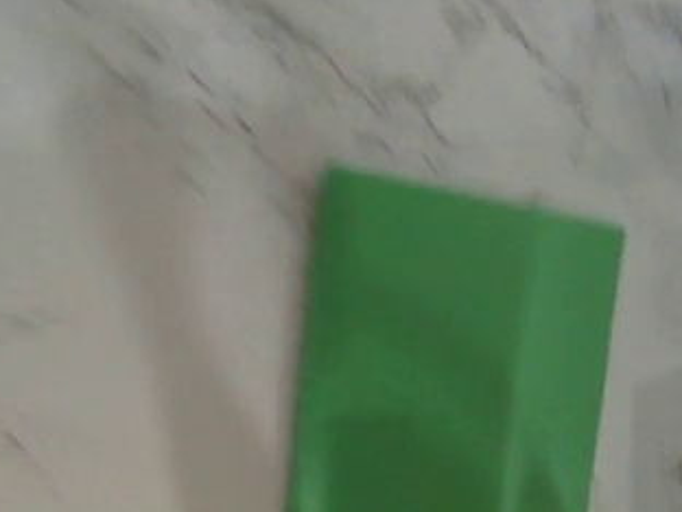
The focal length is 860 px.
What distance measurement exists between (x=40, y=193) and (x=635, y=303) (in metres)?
0.159

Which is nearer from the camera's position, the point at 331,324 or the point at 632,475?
the point at 331,324

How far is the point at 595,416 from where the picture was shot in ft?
0.709

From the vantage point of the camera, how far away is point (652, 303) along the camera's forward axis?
230 mm

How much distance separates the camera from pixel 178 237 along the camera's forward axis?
138 millimetres

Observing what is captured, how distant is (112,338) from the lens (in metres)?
0.131

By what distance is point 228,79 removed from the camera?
14.3 cm

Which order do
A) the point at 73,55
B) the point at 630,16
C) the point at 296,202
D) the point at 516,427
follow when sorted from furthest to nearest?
the point at 630,16 → the point at 516,427 → the point at 296,202 → the point at 73,55

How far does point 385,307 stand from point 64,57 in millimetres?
75

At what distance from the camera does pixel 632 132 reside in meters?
0.221

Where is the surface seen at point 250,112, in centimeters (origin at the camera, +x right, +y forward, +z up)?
(-1.5, 14.6, 2.4)

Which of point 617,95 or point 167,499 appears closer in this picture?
point 167,499

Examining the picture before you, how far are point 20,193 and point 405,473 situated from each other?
0.094 m

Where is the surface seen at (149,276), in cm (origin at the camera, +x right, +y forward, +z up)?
(-3.0, 13.5, -0.3)

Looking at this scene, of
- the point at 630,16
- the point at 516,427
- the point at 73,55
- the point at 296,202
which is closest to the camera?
the point at 73,55

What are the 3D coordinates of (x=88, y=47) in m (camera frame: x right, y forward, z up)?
(-0.037, 0.127, 0.030)

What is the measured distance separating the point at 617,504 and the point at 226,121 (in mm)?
152

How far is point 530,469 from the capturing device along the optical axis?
0.200 metres

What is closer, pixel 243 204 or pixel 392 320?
pixel 243 204

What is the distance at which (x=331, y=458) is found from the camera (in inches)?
6.28

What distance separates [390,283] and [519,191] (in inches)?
1.70

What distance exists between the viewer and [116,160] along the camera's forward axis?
13.1 cm

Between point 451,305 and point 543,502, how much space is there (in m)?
0.061
